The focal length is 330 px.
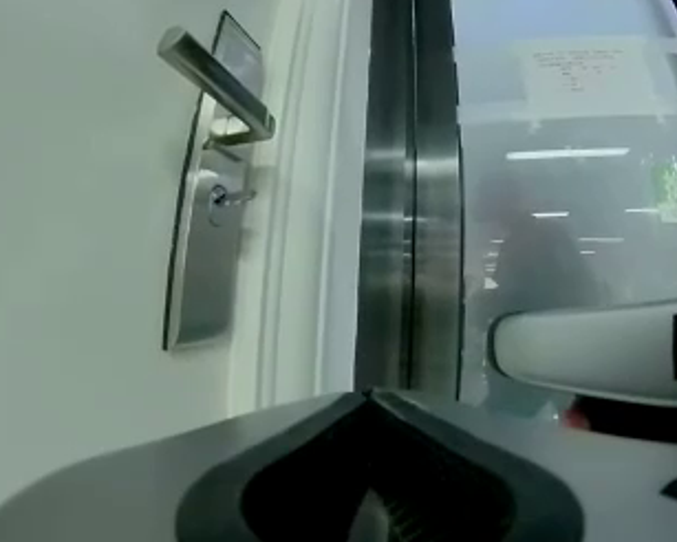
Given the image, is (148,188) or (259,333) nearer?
(148,188)

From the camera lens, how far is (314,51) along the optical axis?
0.385 meters

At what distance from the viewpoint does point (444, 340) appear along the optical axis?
2.137 ft

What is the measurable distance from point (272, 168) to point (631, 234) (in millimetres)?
680

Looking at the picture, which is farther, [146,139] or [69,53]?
[146,139]

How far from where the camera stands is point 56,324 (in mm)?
174

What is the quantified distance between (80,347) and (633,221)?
0.839 m

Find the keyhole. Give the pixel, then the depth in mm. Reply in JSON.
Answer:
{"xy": [221, 197], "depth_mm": 296}

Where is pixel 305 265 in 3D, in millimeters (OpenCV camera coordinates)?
(-38, -6, 381)

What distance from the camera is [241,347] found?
13.01 inches

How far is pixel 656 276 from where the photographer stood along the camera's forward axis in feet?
1.640

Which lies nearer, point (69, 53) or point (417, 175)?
point (69, 53)

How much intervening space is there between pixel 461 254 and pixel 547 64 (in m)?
0.502

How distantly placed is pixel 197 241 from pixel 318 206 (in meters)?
0.165

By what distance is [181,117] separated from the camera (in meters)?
0.257

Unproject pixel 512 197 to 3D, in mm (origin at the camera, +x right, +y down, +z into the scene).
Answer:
(360, -148, 624)

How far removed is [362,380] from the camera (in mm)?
579

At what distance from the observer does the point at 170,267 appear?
0.262 metres
